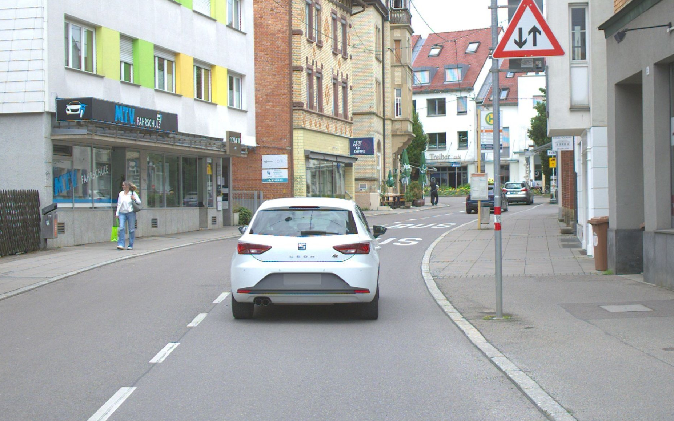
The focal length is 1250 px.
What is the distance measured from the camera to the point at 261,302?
1378cm

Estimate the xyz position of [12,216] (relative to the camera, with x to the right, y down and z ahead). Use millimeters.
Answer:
(-7428, 132, 28454)

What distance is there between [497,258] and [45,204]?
11.6 meters

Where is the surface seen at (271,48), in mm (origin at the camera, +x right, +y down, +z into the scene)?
(-3002, -7323, 56675)

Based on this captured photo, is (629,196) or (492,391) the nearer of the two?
(492,391)

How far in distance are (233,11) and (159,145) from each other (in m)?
11.1

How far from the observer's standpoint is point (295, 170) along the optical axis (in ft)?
185

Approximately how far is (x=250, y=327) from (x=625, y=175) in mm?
9036

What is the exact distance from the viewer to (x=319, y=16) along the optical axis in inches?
2291

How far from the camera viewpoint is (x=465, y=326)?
46.1ft

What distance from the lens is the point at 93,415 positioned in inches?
337

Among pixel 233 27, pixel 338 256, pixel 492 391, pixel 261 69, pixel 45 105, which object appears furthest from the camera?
pixel 261 69

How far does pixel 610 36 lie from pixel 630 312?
11.5 metres

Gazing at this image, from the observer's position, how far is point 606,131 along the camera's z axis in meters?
25.1

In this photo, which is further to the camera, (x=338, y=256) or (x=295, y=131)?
(x=295, y=131)

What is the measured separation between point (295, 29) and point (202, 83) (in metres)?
14.9

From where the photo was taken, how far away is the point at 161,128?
117ft

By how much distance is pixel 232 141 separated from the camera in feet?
139

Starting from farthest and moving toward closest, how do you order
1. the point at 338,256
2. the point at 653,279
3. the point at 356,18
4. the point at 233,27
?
the point at 356,18, the point at 233,27, the point at 653,279, the point at 338,256

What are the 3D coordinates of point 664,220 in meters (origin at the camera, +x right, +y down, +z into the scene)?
(4.74, 0.15, 18.08)

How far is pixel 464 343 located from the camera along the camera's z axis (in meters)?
12.6

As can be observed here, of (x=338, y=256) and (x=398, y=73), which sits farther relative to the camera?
(x=398, y=73)

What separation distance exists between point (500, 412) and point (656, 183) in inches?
497
